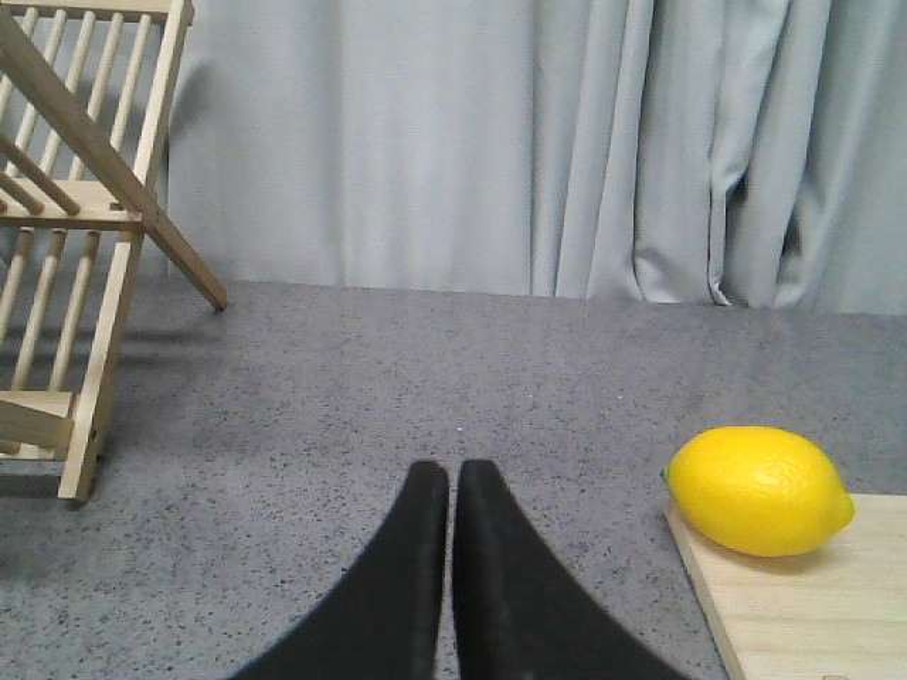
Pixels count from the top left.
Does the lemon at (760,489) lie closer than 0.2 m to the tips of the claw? nope
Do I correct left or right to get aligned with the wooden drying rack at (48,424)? Relative to the end effector, the wooden drying rack at (48,424) falls on the left.
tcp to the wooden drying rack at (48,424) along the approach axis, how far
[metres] Along the tool axis, the wooden drying rack at (48,424) sits beyond the tool tip by 0.248 m.
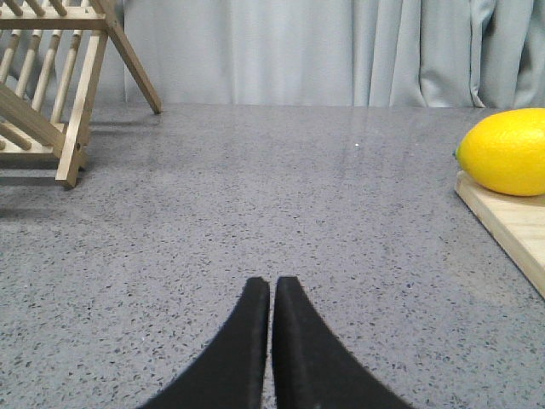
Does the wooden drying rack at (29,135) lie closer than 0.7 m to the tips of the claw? yep
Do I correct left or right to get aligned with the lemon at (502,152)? Relative to the end effector, the lemon at (502,152) falls on the right.
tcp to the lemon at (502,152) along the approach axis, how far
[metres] Along the tool axis, the lemon at (502,152) sits beyond the tool tip by 0.196 m.
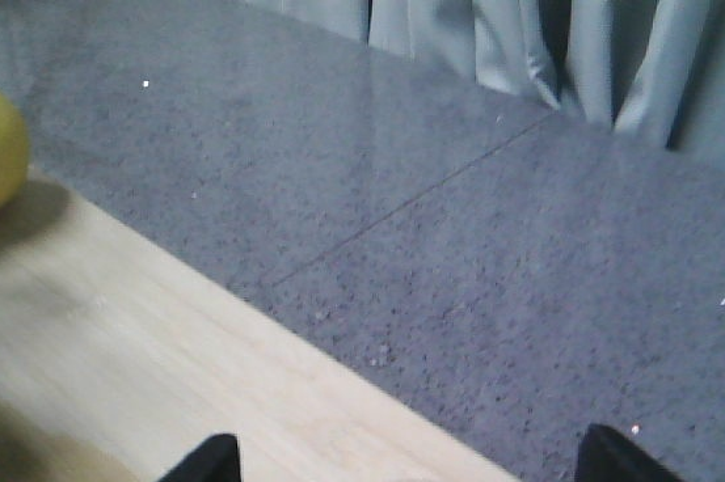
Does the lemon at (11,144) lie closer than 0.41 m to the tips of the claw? yep
